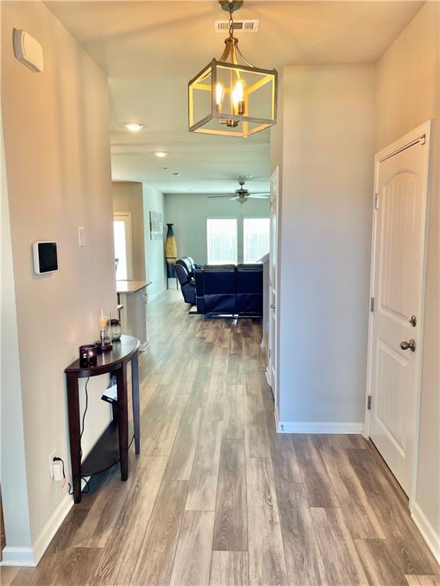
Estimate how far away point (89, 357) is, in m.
2.09
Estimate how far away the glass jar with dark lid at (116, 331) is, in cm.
252.1
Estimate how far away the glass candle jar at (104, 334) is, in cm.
238.9
